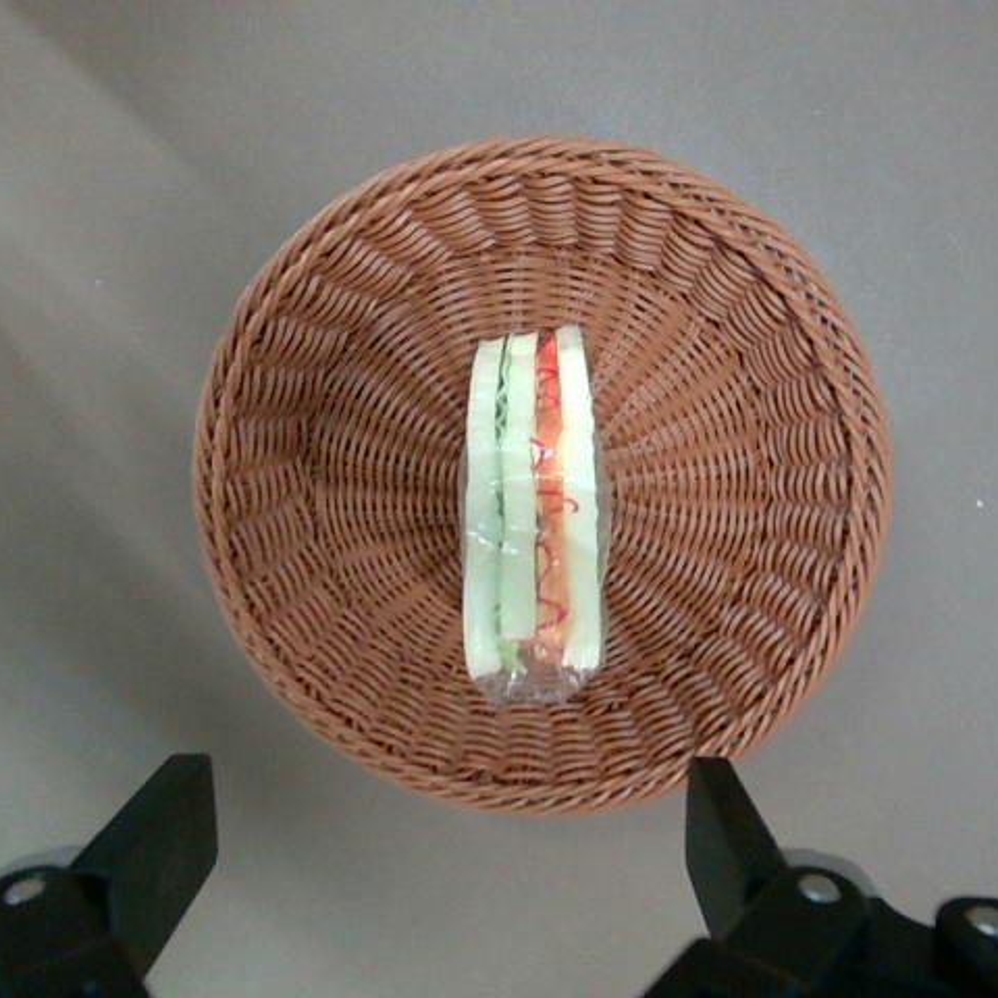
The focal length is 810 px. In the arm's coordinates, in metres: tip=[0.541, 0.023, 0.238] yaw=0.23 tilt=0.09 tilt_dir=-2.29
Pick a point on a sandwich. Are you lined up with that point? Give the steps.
Sandwich: at (533, 531)
Spot straight below the gripper: (505, 583)
Offset right in the picture ~ 0.010 m
Offset up in the picture ~ 0.015 m
Picture right, in the arm's axes = (cos(yaw), sin(yaw)) = (cos(0.23), sin(0.23)) = (0.974, 0.228)
Picture up, in the arm's axes = (-sin(yaw), cos(yaw)) = (-0.228, 0.974)
Move = offset right * picture right + offset up * picture up = 0.010 * (0.974, 0.228) + 0.015 * (-0.228, 0.974) = (0.006, 0.017) m
New position = tip + move = (0.541, 0.023) + (0.006, 0.017) = (0.547, 0.040) m
Distance to move = sqrt(0.006**2 + 0.017**2) = 0.018 m
Lined up (within 0.02 m)? 0.018 < 0.02, so yes
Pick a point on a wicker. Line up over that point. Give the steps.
Wicker: at (454, 753)
Spot straight below the gripper: (505, 583)
Offset right in the picture ~ -0.032 m
Offset up in the picture ~ -0.110 m
Picture right, in the arm's axes = (cos(yaw), sin(yaw)) = (cos(0.23), sin(0.23)) = (0.974, 0.228)
Picture up, in the arm's axes = (-sin(yaw), cos(yaw)) = (-0.228, 0.974)
Move = offset right * picture right + offset up * picture up = -0.032 * (0.974, 0.228) + (-0.110) * (-0.228, 0.974) = (-0.006, -0.114) m
New position = tip + move = (0.541, 0.023) + (-0.006, -0.114) = (0.535, -0.091) m
Distance to move = sqrt((-0.006)**2 + (-0.114)**2) = 0.114 m
Lined up already (within 0.02 m)? 0.114 >= 0.02, so no
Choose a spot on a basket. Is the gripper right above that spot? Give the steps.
Basket: at (327, 479)
Spot straight below the gripper: (505, 583)
Offset right in the picture ~ -0.094 m
Offset up in the picture ~ 0.018 m
Picture right, in the arm's axes = (cos(yaw), sin(yaw)) = (cos(0.23), sin(0.23)) = (0.974, 0.228)
Picture up, in the arm's axes = (-sin(yaw), cos(yaw)) = (-0.228, 0.974)
Move = offset right * picture right + offset up * picture up = -0.094 * (0.974, 0.228) + 0.018 * (-0.228, 0.974) = (-0.096, -0.004) m
New position = tip + move = (0.541, 0.023) + (-0.096, -0.004) = (0.445, 0.019) m
Distance to move = sqrt((-0.096)**2 + (-0.004)**2) = 0.096 m
Lined up (within 0.02 m)? 0.096 >= 0.02, so no
